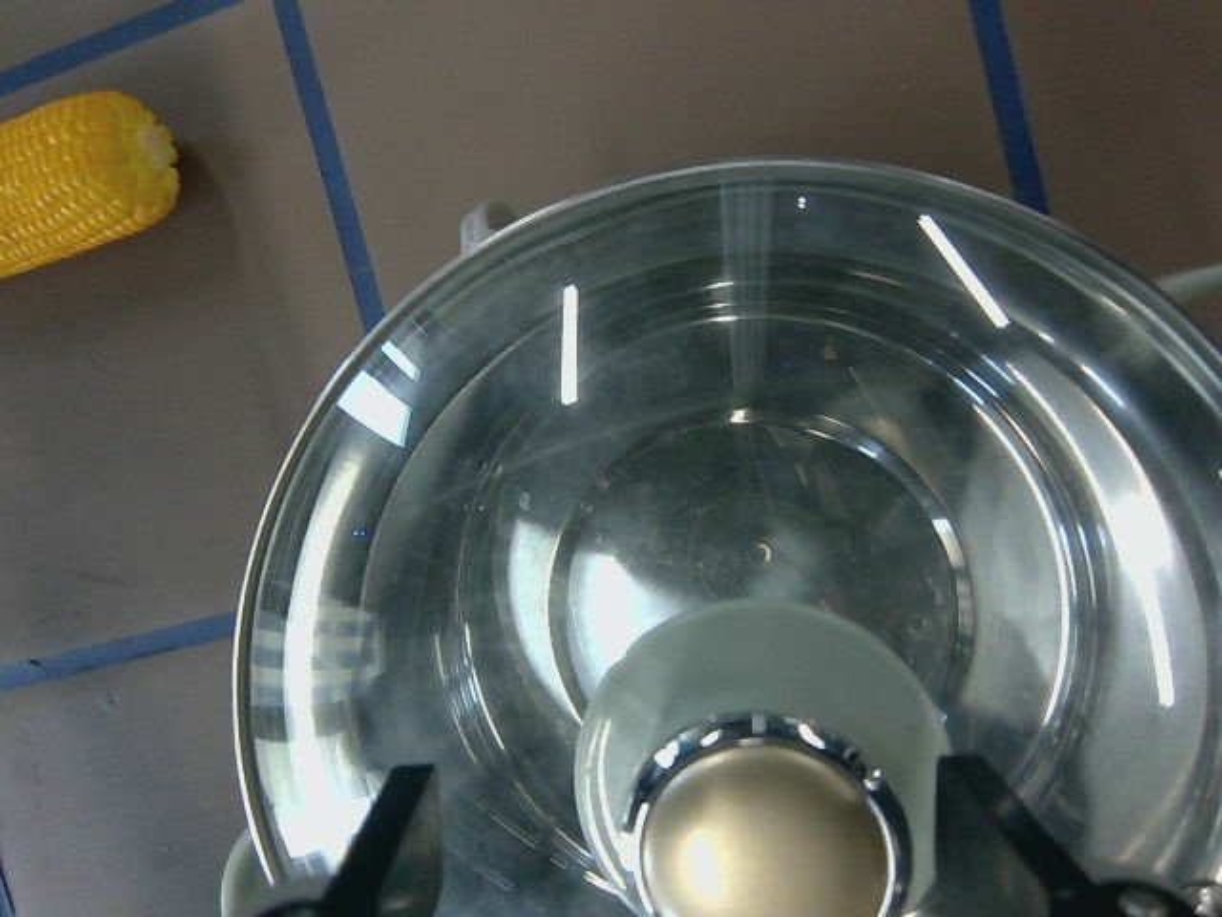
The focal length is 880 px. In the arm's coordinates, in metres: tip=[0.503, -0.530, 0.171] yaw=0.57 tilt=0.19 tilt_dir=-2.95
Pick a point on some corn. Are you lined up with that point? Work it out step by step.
Corn: pixel (86, 172)
Where the gripper would land: (682, 784)
Error right in the picture ≈ -0.219 m
Error up in the picture ≈ 0.158 m
Picture right, in the arm's axes = (cos(yaw), sin(yaw)) = (cos(0.57), sin(0.57)) = (0.842, 0.540)
Picture up, in the arm's axes = (-sin(yaw), cos(yaw)) = (-0.540, 0.842)
Move = error right * picture right + error up * picture up = -0.219 * (0.842, 0.540) + 0.158 * (-0.540, 0.842) = (-0.270, 0.015) m
Goal = tip + move = (0.503, -0.530) + (-0.270, 0.015) = (0.233, -0.515) m
Length of the move = sqrt((-0.270)^2 + 0.015^2) = 0.270 m
Lined up (within 0.02 m)? 0.270 >= 0.02, so no
